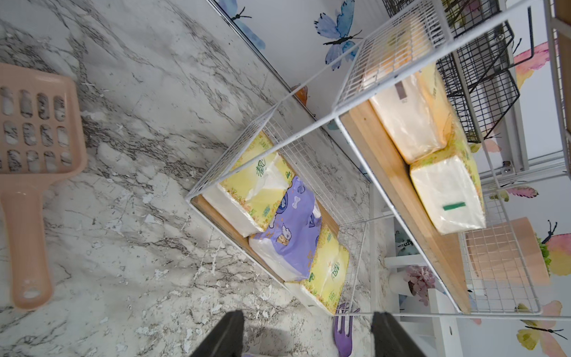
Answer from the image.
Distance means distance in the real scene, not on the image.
From point (x=465, y=301) to point (x=115, y=177) it is 0.439 metres.
The distance between the lens and point (x=115, y=177) is 0.278 metres.
The range from the camera to point (x=234, y=1) is 0.487 metres.
Between point (x=354, y=355) and point (x=408, y=132), the one closer to the camera is point (x=408, y=132).
Comparing how far point (x=492, y=273) and point (x=465, y=301) are from the camera, the farther is point (x=492, y=273).
The distance from point (x=492, y=273) to point (x=336, y=234) is 0.350 metres.
The camera is separated from point (x=336, y=234) by 0.521 metres.
